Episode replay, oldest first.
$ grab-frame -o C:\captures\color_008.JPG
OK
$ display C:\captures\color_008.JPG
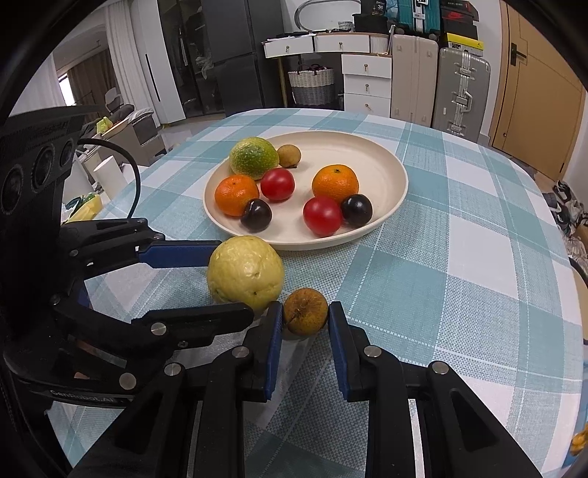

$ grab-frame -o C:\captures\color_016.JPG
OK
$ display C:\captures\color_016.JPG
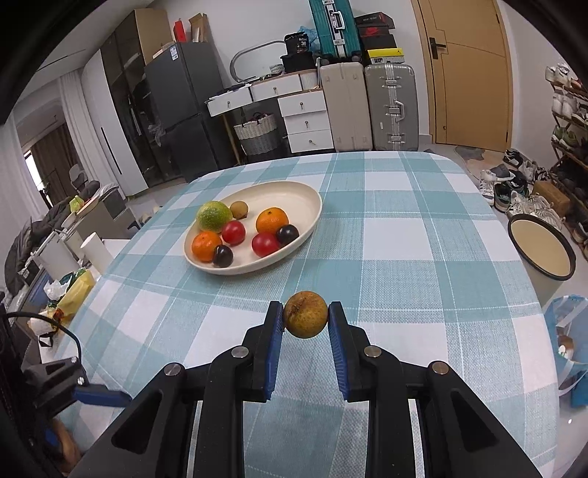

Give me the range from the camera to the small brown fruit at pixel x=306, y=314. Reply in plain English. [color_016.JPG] Somewhere near 11.3 cm.
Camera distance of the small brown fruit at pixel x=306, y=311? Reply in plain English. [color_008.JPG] Depth: 11.4 cm.
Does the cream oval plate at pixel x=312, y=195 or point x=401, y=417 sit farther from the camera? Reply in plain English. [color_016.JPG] The cream oval plate at pixel x=312, y=195 is more distant.
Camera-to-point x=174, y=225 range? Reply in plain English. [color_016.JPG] Its depth is about 40.1 cm.
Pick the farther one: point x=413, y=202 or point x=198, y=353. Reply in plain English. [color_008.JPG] Point x=413, y=202, it's more distant.
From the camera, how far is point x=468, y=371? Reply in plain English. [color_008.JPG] The depth is 10.3 cm.
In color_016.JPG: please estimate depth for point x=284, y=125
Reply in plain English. Its depth is about 186.5 cm.
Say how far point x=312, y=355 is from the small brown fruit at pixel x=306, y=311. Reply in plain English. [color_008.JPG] ~3.4 cm
